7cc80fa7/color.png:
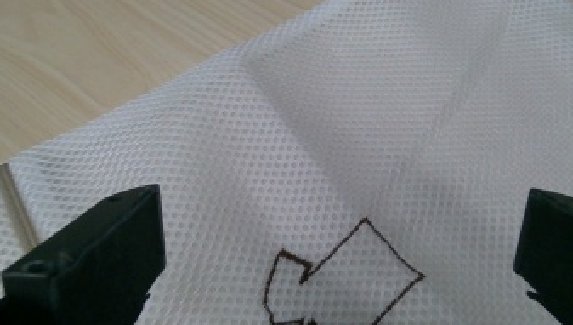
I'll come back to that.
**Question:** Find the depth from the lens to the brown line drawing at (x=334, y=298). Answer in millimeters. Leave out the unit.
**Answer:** 145

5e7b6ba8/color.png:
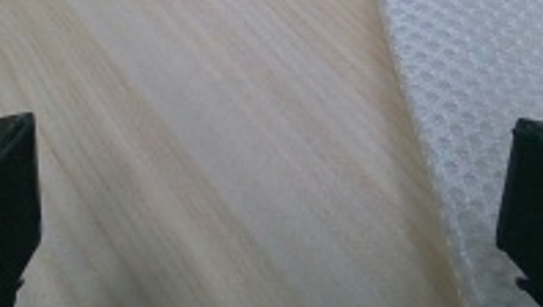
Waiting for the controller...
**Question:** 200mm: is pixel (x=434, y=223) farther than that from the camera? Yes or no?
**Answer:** No

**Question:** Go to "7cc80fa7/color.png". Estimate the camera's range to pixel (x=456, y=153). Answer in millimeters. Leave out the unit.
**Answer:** 172

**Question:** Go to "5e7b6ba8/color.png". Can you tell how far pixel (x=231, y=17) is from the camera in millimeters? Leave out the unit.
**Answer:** 143

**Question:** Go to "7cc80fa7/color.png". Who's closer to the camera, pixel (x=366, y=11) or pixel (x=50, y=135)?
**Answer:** pixel (x=50, y=135)

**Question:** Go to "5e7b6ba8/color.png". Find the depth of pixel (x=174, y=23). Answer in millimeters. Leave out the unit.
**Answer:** 142

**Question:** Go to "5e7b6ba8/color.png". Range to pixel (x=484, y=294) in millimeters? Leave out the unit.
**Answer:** 112

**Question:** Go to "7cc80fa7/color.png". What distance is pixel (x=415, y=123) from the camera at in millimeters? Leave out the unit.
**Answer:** 181

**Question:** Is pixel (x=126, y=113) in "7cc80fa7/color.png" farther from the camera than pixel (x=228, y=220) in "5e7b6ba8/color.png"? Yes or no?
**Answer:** Yes

